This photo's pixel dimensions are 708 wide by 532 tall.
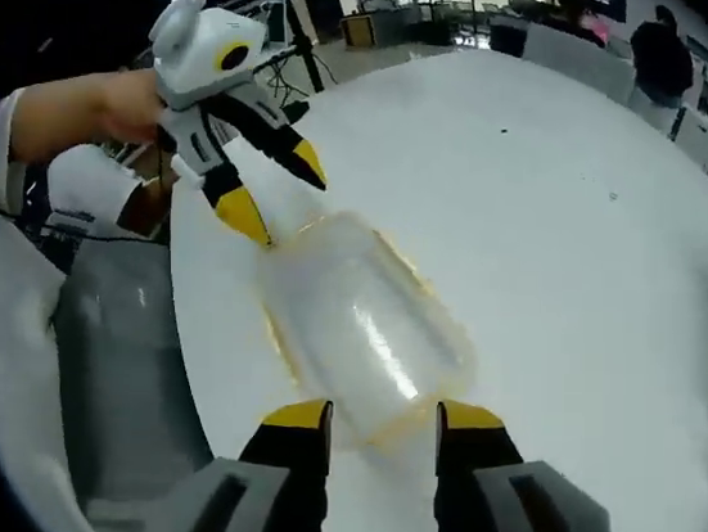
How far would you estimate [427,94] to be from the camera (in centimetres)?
50.0

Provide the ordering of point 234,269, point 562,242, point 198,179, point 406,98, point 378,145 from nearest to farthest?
point 198,179 → point 562,242 → point 234,269 → point 378,145 → point 406,98

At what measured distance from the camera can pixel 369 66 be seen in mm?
2802

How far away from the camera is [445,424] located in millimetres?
85

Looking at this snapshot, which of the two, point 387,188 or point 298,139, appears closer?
point 298,139

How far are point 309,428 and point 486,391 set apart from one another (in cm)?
17.2

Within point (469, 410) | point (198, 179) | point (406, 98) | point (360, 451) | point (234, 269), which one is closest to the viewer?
point (469, 410)

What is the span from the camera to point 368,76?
65.1cm

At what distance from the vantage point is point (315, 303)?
276 mm

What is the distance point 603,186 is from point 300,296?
457 millimetres

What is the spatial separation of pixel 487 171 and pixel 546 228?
0.387ft

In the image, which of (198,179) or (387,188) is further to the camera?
(387,188)

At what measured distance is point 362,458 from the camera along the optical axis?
0.18 meters

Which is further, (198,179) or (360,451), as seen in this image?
(360,451)

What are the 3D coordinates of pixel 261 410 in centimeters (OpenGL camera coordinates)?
(-9.3, -13.9, -22.6)

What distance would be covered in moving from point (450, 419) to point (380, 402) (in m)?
0.13

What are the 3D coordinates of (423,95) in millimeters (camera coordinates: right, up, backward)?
(145, 379, -499)

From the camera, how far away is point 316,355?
0.24 meters

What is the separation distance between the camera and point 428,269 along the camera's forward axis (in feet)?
0.87

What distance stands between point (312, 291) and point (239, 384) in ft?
0.42

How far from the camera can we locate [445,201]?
0.31m

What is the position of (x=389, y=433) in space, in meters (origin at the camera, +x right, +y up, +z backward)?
(0.027, -0.138, -0.191)

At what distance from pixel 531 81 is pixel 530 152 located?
42.7 centimetres
